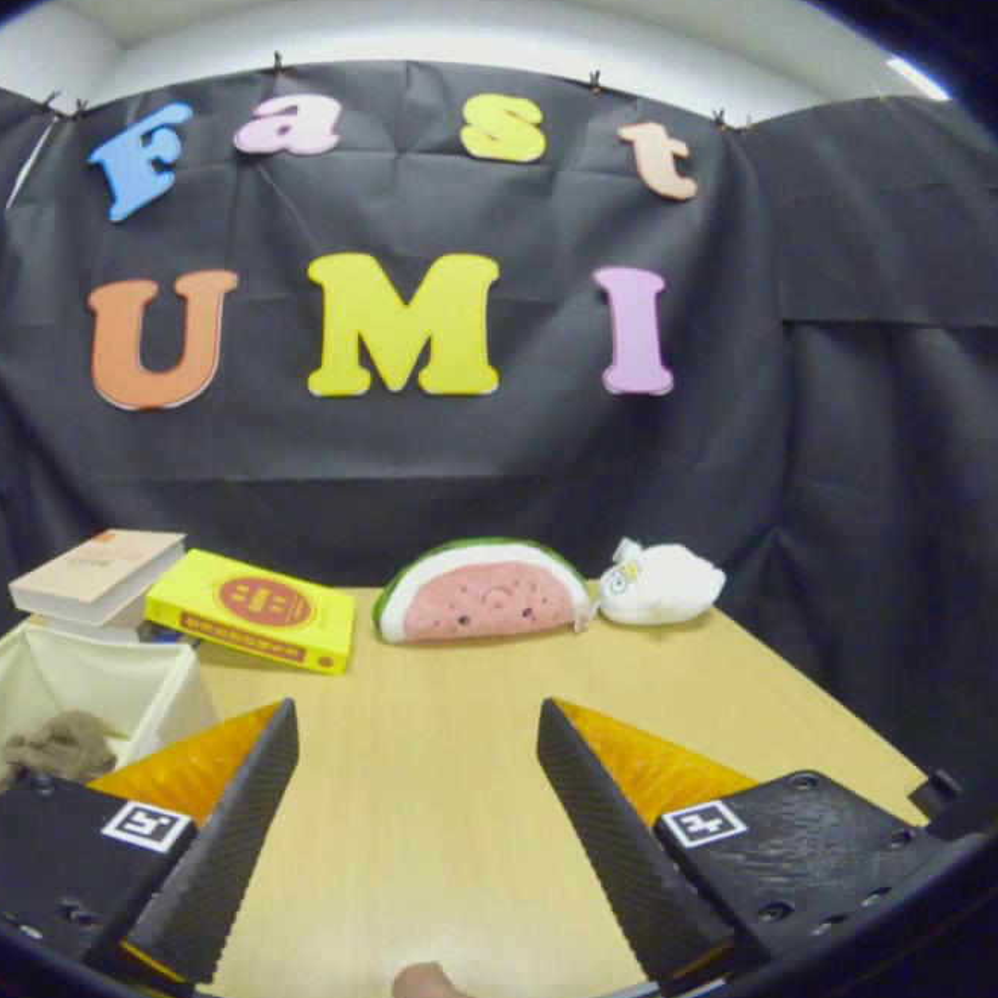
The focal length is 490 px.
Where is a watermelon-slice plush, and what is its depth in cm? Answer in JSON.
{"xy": [483, 593], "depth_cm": 62.6}
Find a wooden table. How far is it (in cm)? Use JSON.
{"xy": [419, 790], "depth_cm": 36.1}
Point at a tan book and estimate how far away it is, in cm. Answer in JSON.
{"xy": [100, 575], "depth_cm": 55.4}
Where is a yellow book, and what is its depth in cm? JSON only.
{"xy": [254, 610], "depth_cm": 57.7}
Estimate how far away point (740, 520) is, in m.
0.974
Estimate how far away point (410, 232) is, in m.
0.832
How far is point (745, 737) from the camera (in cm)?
38.3
